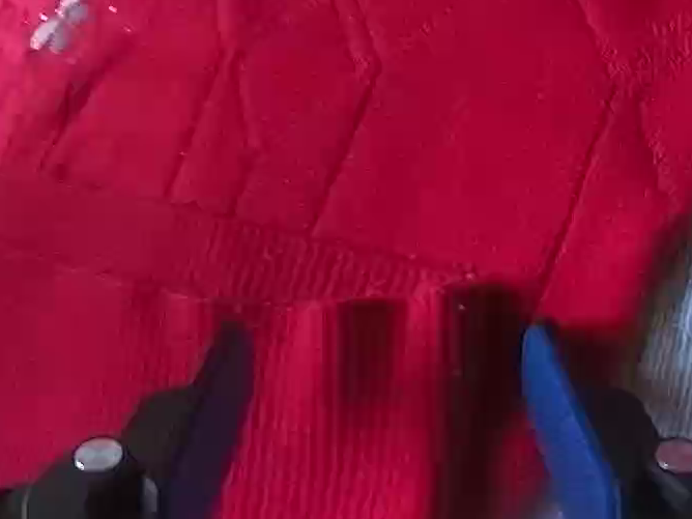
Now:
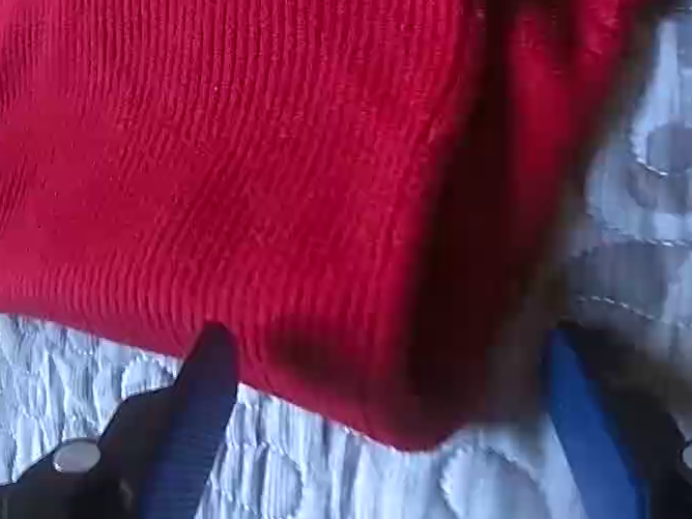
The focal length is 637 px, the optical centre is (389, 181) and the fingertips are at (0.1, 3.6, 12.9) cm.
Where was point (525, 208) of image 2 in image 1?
[684, 183]
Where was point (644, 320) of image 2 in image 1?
out of view
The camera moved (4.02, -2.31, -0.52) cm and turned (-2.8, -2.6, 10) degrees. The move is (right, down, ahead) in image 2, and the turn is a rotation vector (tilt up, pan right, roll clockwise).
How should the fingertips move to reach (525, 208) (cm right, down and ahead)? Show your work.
Same point in image 1: (684, 183)
Lens distortion: too large to triangulate
Estimated depth ~ 12.5 cm
Right of the camera = (x - centre x) * depth / focal length = (525 - 389) * 12.5 / 637 = 2.7 cm
Down from the camera = (y - centre y) * depth / focal length = (208 - 181) * 12.5 / 637 = 0.5 cm
From the fingertips = (right, down, depth) - fingertips = (2.7, 0.5, 12.5) - (0.1, 3.6, 12.9) = (2.6, -3.1, -0.4) cm
Between the fingers? no
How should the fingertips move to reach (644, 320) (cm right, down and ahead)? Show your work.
Same point in image 1: out of view, so can't triangulate
Estimated depth ~ 11.3 cm
Right of the camera ~ 4.9 cm
Down from the camera ~ 2.7 cm
From the fingertips = (right, down, depth) - fingertips = (4.9, 2.7, 11.3) - (0.1, 3.6, 12.9) = (4.8, -0.9, -1.6) cm
Between the fingers? maybe
